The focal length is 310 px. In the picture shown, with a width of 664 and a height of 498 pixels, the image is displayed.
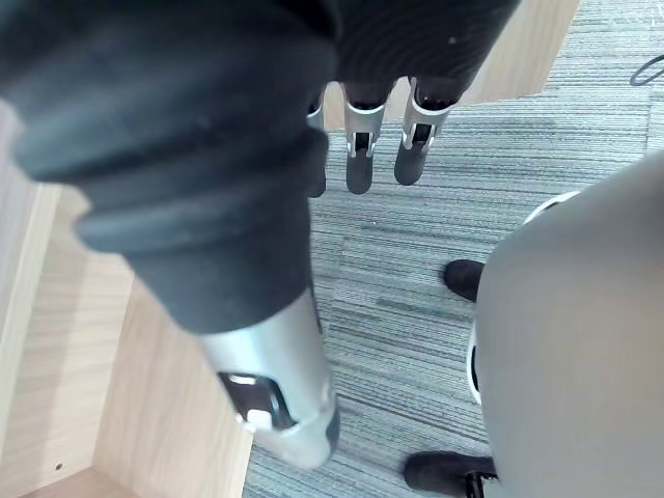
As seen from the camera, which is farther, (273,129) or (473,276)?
(473,276)

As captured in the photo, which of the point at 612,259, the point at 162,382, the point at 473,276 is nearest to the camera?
the point at 612,259

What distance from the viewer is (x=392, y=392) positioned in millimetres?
580

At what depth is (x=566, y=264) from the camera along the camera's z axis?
114mm

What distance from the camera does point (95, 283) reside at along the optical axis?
0.654m

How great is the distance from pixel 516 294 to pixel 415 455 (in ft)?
1.782

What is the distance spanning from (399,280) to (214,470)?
519mm

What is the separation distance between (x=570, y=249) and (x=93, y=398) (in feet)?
2.867

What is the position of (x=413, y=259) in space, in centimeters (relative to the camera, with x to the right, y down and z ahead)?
(17.3, -0.2, 59.7)

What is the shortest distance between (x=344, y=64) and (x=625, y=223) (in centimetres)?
10.6

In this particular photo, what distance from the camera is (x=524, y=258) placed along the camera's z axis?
0.132 m

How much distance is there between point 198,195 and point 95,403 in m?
0.870

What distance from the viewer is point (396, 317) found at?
0.595 meters

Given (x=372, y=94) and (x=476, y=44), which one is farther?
(x=372, y=94)

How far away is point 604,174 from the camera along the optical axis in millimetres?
510

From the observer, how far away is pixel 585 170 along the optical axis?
519mm

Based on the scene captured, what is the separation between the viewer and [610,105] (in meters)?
0.517

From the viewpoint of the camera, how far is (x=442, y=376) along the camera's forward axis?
55.5cm

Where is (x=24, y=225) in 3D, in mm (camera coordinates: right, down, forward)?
(-256, -30, 268)

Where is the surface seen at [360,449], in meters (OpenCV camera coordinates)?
(0.071, 0.354, 0.588)

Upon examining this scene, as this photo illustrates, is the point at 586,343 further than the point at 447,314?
No

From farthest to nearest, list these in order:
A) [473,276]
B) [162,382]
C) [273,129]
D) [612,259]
[162,382] > [473,276] > [612,259] > [273,129]

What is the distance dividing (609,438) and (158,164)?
0.143 m
